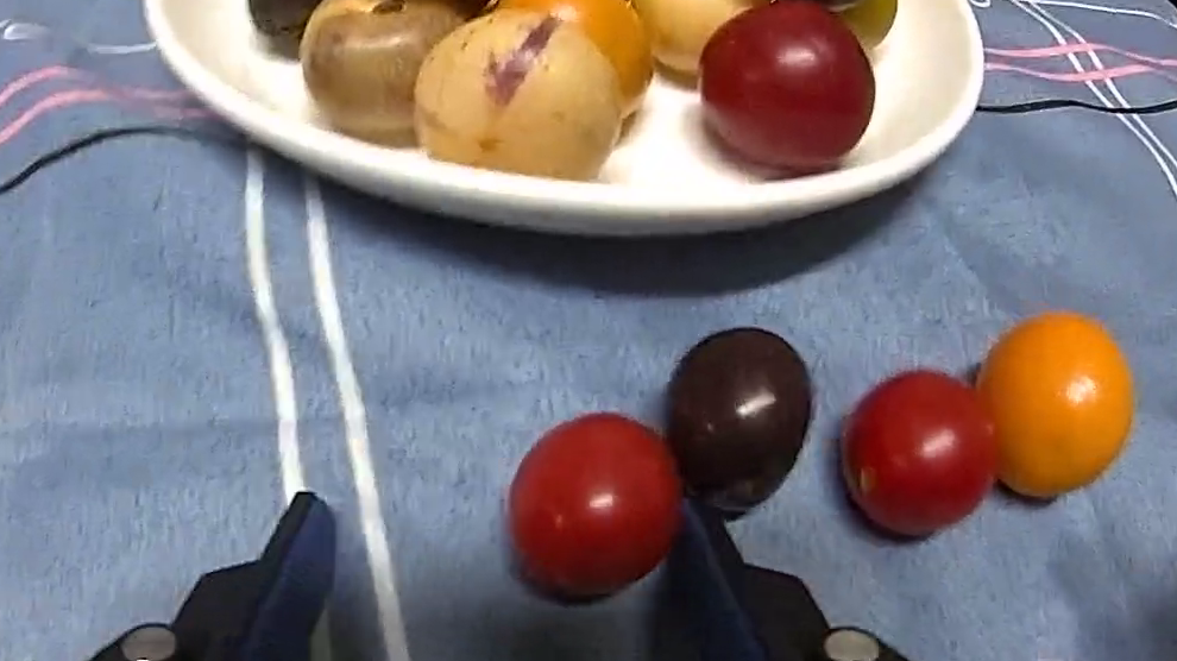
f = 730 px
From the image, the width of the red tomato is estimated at 2.7 cm.
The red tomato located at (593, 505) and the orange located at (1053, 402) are 9.1 cm apart.
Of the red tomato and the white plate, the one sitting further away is the white plate.
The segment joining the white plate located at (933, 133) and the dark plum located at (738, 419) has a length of 8.9 cm.
